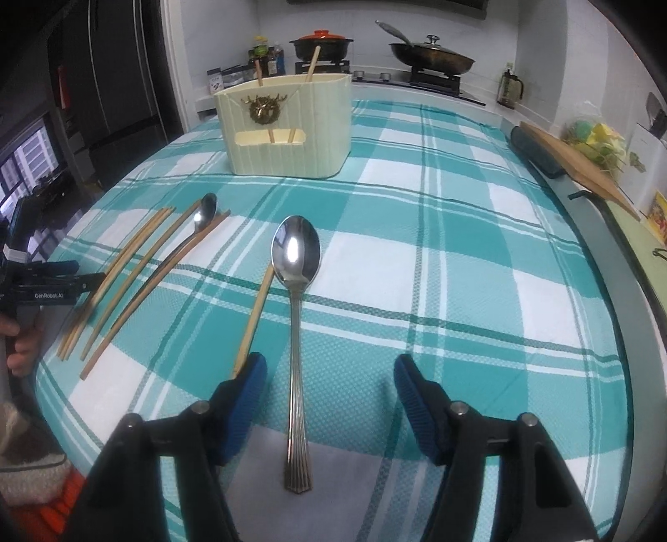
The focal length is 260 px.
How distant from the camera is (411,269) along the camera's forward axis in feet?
0.66

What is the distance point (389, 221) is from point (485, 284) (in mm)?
110

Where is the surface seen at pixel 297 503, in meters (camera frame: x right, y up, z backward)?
(-0.017, -0.117, -0.101)

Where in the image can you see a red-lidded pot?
(320, 42)

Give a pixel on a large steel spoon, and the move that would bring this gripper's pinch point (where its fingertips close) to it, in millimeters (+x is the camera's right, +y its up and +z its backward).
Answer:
(297, 267), offset (-25, 52, -61)

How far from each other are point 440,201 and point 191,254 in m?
0.28

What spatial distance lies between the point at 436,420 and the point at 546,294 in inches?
8.19

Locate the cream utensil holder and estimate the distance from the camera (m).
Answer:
[287,129], 0.250 m

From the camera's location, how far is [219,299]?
0.19 metres

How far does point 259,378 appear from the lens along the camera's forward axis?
4.14 inches

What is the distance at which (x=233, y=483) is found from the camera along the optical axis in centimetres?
10.7

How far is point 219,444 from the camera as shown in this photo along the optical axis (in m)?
0.06

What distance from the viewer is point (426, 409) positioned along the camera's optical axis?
0.08 m

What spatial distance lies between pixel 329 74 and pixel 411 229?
0.867ft

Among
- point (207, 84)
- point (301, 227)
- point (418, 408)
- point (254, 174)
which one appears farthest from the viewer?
point (207, 84)

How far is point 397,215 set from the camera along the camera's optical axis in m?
0.25

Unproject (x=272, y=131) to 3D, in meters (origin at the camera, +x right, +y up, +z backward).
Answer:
(-0.066, 0.184, -0.255)

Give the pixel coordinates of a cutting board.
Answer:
[579, 163]

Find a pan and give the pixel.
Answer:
[430, 53]

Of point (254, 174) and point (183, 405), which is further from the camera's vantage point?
point (254, 174)

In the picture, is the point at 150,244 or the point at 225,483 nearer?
the point at 225,483

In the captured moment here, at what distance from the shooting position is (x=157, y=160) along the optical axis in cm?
41.5
